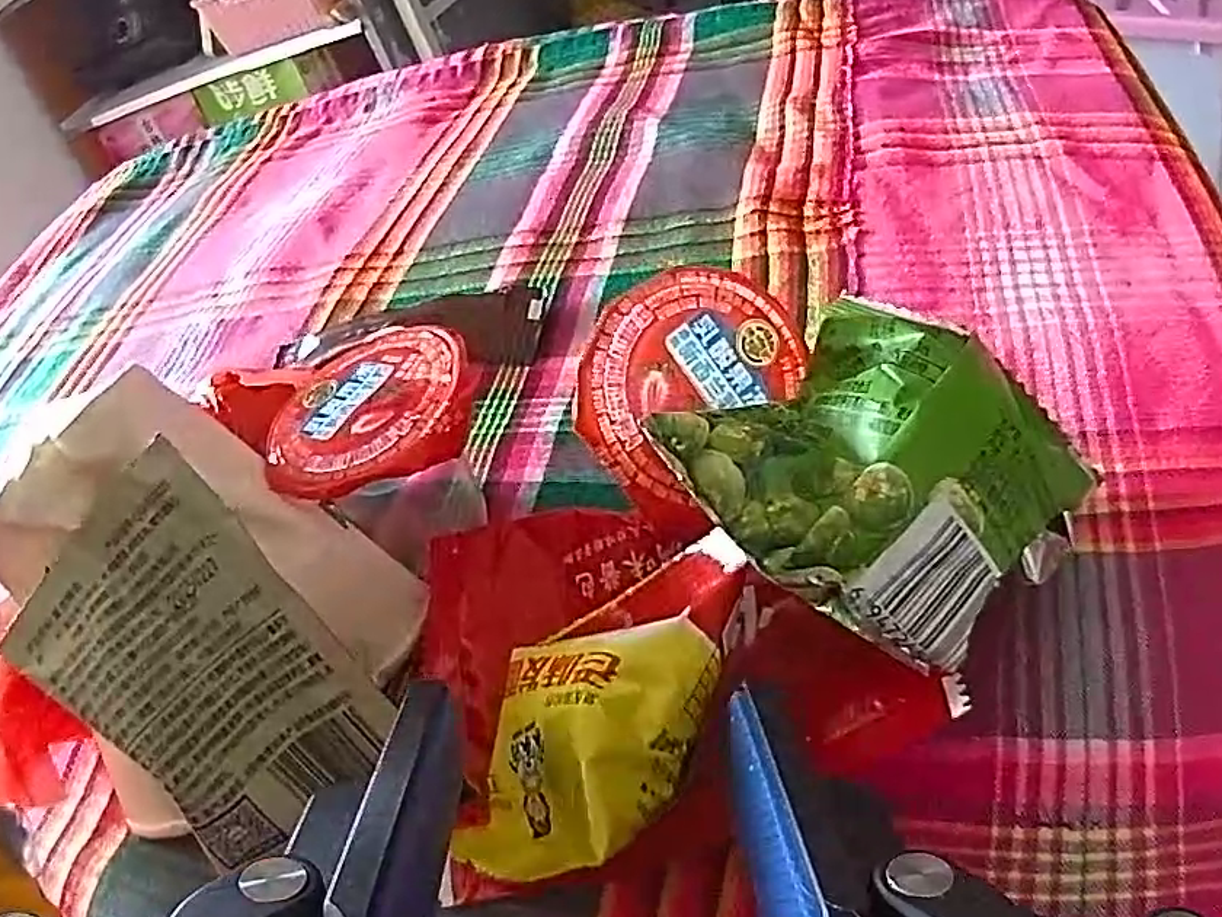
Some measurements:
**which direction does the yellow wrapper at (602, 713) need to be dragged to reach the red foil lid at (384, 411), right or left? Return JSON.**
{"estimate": "left"}

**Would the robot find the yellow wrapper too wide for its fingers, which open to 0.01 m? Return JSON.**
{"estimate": true}

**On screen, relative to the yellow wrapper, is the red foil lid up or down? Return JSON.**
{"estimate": "up"}

